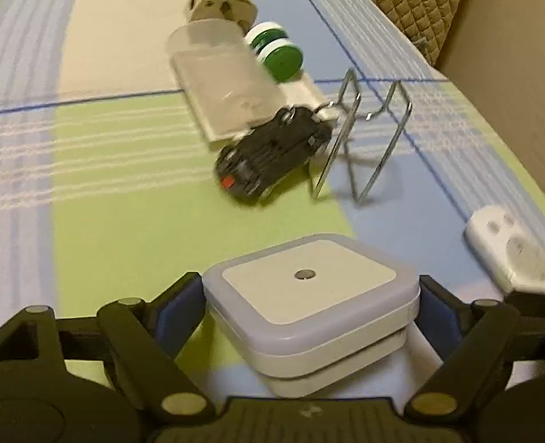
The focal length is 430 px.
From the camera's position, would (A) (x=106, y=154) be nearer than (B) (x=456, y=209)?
Yes

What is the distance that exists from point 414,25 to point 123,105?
0.689 m

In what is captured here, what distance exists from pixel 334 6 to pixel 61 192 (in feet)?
1.011

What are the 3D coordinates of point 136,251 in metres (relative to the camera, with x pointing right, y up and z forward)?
(-0.063, -0.015, 0.192)

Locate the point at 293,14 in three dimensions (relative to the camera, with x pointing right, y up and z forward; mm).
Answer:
(16, 183, 349)

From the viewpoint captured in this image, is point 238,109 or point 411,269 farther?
point 238,109

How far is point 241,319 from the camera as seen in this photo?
12.0 cm

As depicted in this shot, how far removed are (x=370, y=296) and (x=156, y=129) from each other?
16.8cm

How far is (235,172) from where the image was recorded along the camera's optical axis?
0.705 feet

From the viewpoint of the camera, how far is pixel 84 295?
174 millimetres

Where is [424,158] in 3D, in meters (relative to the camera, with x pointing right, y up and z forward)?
(0.100, 0.041, 0.268)

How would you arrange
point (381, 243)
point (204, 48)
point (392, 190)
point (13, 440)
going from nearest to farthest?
point (13, 440)
point (381, 243)
point (392, 190)
point (204, 48)

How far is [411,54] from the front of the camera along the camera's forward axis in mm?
347

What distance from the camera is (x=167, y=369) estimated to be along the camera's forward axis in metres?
0.075

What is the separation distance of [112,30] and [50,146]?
0.125 metres

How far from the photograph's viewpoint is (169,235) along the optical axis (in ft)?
0.658

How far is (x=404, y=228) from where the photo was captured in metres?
0.229

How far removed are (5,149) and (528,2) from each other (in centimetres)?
87.2

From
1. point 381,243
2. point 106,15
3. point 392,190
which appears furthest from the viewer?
point 106,15

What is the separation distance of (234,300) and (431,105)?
9.84 inches

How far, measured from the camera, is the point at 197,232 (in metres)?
0.205

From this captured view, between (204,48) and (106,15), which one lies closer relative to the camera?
(204,48)

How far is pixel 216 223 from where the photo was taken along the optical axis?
0.209 meters
